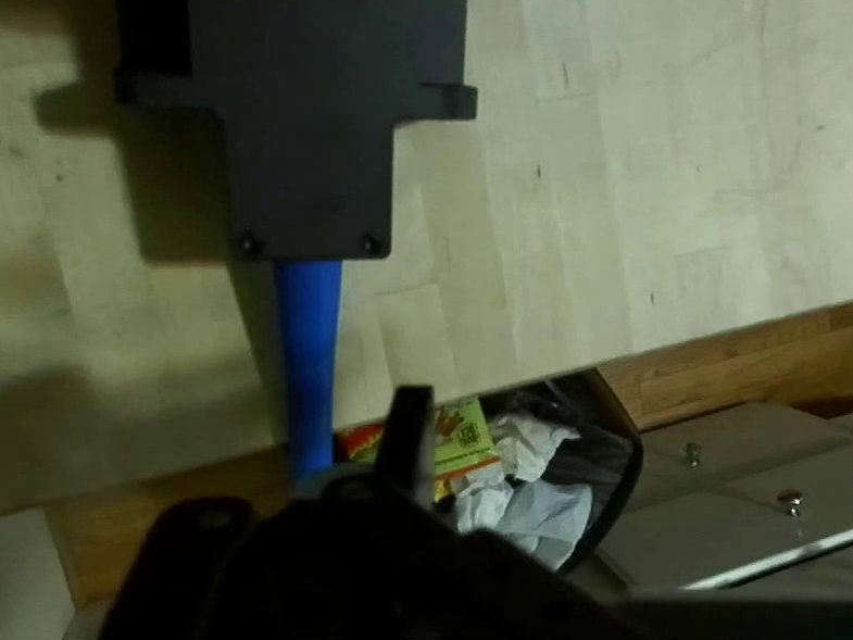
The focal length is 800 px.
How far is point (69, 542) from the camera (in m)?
1.094
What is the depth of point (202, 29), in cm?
20.4
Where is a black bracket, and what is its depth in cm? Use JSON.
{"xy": [300, 39], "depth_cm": 21.3}
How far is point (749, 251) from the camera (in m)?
0.318
